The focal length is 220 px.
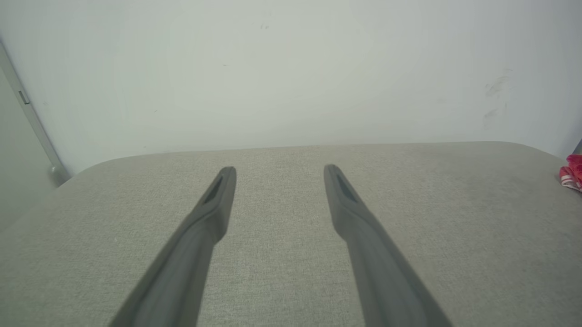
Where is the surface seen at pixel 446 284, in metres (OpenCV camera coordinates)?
(0.161, 0.131, 0.219)

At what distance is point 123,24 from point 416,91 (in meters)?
0.81

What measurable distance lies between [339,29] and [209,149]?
0.51m

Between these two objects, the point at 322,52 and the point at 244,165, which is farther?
the point at 322,52

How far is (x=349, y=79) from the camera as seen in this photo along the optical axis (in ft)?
2.06

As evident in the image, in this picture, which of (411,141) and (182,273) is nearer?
(182,273)

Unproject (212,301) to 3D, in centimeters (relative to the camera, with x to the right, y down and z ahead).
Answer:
(-7.3, 13.7, 20.4)

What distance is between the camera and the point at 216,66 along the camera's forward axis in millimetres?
584

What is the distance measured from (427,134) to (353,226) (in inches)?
31.62

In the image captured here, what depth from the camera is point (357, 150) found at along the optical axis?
49.0cm

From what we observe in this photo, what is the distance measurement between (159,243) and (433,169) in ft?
1.48

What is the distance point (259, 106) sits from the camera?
25.33 inches

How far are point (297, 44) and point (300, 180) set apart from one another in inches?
15.36

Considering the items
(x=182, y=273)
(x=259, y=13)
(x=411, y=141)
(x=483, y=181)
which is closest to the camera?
(x=182, y=273)

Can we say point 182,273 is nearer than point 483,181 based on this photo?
Yes

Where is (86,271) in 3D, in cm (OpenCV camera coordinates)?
(-21.9, 12.4, 22.7)

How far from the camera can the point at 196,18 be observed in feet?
1.74

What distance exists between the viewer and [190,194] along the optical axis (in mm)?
340

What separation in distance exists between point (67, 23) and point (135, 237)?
605 mm

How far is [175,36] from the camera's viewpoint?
1.785 feet

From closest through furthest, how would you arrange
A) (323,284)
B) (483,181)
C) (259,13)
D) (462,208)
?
(323,284) < (462,208) < (483,181) < (259,13)

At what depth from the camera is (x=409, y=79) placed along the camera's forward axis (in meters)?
0.64

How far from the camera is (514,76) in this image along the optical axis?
0.66 meters
